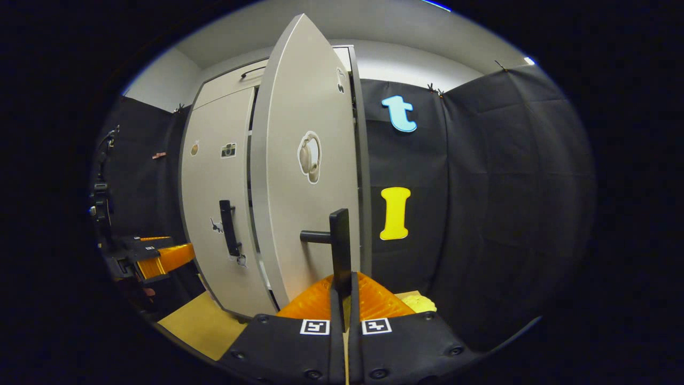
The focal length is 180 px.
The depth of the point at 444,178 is 0.92 metres.
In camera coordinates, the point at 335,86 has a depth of 0.22 metres.
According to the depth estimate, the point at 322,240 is 0.12 metres from the camera.
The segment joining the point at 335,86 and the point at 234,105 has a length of 0.30 metres.
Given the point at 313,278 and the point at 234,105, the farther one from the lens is the point at 234,105.
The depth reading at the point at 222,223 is 0.30 metres.
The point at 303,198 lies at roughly 0.14 metres from the camera.
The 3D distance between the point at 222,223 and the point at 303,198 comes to 0.29 metres.
